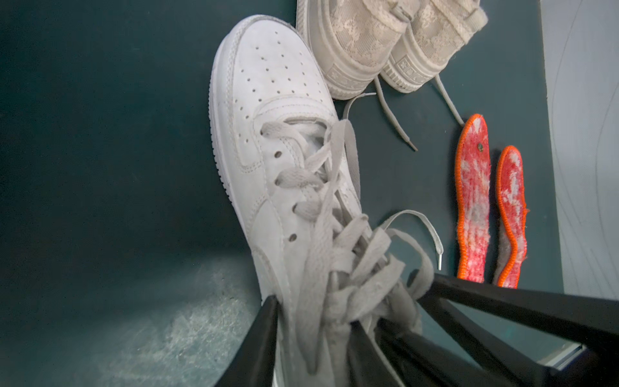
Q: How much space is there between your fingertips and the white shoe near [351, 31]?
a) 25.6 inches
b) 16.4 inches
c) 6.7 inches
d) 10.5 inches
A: c
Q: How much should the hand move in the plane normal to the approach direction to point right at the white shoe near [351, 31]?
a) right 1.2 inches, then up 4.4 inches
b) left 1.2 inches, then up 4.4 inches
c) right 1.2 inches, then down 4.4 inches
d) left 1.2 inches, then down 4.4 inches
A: a
